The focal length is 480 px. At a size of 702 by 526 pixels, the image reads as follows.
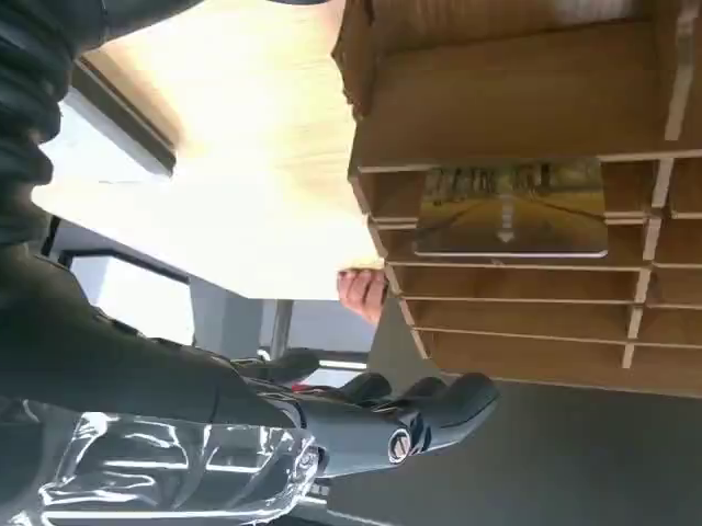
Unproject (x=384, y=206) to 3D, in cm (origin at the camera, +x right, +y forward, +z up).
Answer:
(1.4, 19.0, 2.3)

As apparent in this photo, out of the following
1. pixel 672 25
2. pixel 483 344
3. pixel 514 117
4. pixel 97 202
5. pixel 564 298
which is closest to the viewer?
pixel 672 25

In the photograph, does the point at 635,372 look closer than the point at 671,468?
Yes

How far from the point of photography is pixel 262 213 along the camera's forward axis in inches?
17.85

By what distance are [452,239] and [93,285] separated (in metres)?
3.661

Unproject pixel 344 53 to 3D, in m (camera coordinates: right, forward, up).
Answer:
(-0.002, 0.165, 0.073)

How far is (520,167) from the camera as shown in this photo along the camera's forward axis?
0.151m

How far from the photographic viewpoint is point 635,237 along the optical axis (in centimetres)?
17.5

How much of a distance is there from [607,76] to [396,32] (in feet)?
0.249

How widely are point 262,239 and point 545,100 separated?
1.330 ft

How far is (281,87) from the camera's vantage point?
265 mm

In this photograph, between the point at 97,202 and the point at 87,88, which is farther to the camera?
the point at 97,202

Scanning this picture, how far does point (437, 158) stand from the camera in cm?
16.0

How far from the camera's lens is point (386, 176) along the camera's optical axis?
0.195m

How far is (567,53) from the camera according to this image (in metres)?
0.157

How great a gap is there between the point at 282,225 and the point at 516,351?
0.293 meters

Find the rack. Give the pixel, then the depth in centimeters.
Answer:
[564,109], 15.1 centimeters

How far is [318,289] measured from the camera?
71.6 cm
